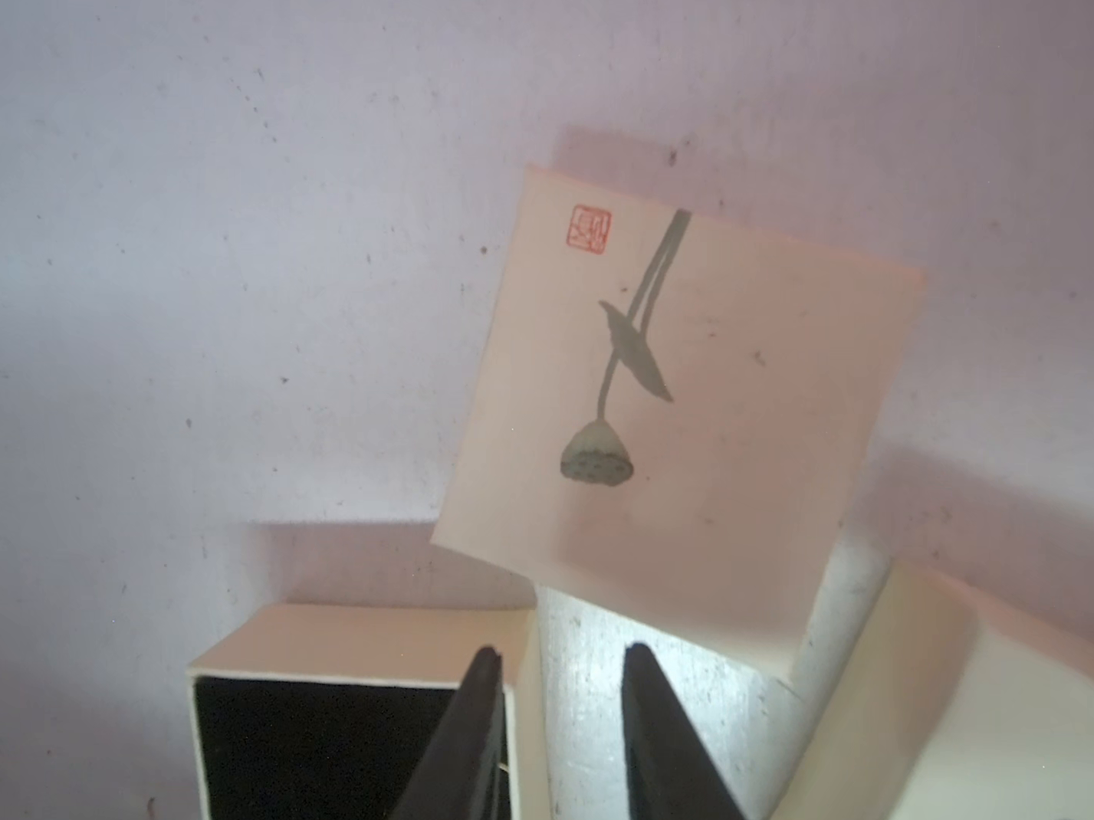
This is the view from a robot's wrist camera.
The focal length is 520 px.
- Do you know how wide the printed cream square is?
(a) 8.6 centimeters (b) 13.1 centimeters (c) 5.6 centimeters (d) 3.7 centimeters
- a
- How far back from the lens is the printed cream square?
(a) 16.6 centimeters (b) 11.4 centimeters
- b
